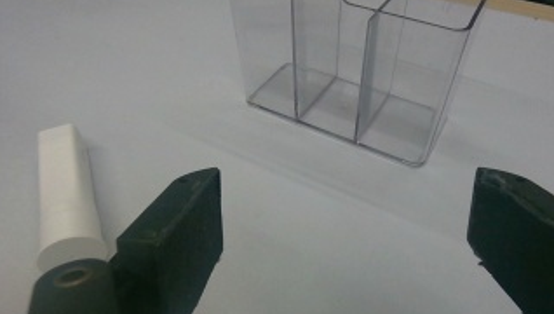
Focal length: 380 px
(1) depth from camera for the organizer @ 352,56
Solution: Maybe 18.8 cm.
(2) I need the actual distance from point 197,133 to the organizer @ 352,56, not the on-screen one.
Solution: Somewhere around 11.1 cm.
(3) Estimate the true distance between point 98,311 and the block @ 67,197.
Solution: It's about 14.7 cm.
